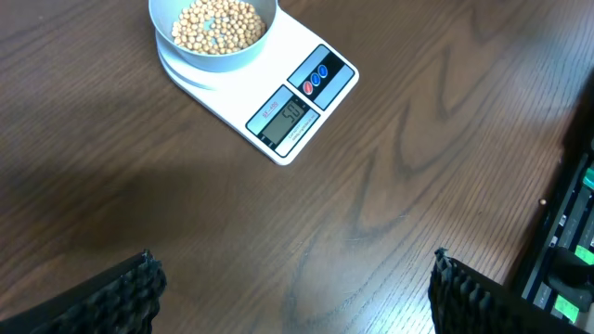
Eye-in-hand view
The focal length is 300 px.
What's the spacing between the jaw tips and the display near (288, 117)?
approximately 25.5 cm
How far the fingers are from the white scale near (254, 96)?
approximately 26.5 cm
